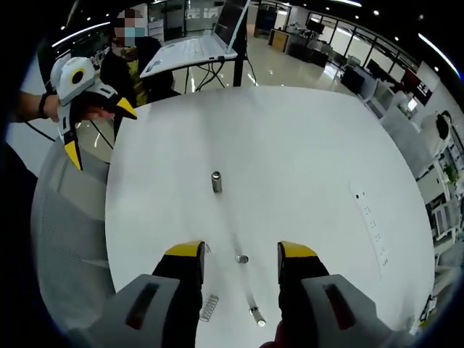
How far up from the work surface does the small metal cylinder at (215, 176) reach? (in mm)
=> 57 mm
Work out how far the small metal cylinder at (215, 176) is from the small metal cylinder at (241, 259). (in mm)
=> 127 mm
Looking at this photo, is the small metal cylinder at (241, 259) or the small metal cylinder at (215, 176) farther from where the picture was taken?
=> The small metal cylinder at (215, 176)
